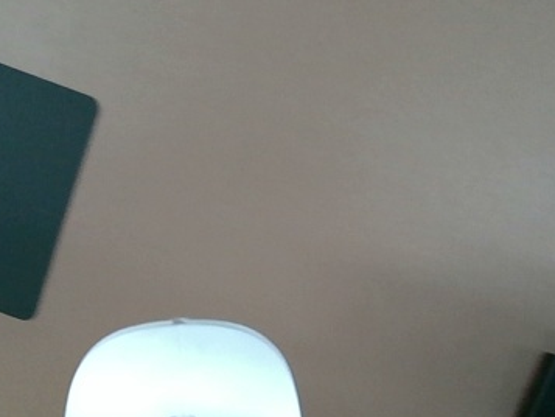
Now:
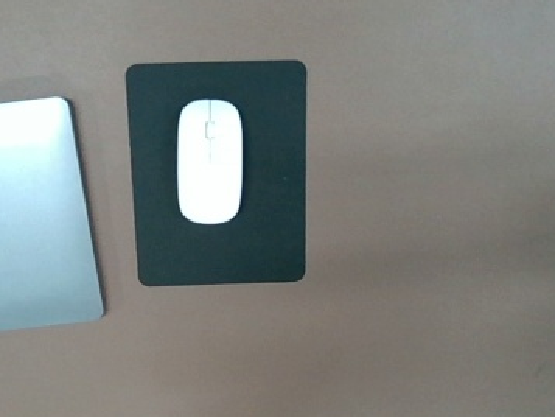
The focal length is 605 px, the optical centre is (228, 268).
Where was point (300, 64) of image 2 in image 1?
[94, 102]
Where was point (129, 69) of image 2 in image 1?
out of view
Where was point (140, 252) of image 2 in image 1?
out of view
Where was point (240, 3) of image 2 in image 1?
[53, 19]
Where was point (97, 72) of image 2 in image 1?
out of view
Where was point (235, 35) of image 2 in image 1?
[39, 48]
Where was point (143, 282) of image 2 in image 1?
out of view
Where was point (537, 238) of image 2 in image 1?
hidden
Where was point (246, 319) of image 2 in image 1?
out of view
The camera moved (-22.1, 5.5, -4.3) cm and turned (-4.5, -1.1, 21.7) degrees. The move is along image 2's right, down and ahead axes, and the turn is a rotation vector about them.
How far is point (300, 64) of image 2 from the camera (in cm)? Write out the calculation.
In image 1: (94, 102)
Lens distortion: small
Without the rotation = (94, 102) rotated by (4.5, 1.1, -21.7) degrees = (42, 113)
Shift in x = 42 − 300 = -258 px
Pixels from centre = 42 − 228 = -186 px
Depth = (focal length × move right − pixels from centre × move ahead) ÷ shift = (605 × (-22.1) − (-186) × (-4.3)) ÷ (-258) = (-13370.5 − 799.8) ÷ (-258) = -14170.3 ÷ (-258) = 54.9 cm
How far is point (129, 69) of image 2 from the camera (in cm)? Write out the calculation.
In image 1: out of view, so can't triangulate
Depth by eye ≈ 54.0 cm
